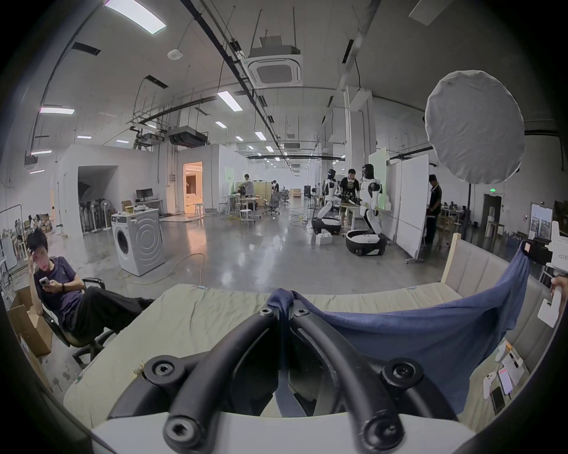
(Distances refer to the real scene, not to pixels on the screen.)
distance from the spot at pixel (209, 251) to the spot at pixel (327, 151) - 6.34 metres
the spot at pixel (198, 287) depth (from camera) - 0.97 metres
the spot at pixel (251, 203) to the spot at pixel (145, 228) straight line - 4.38 metres
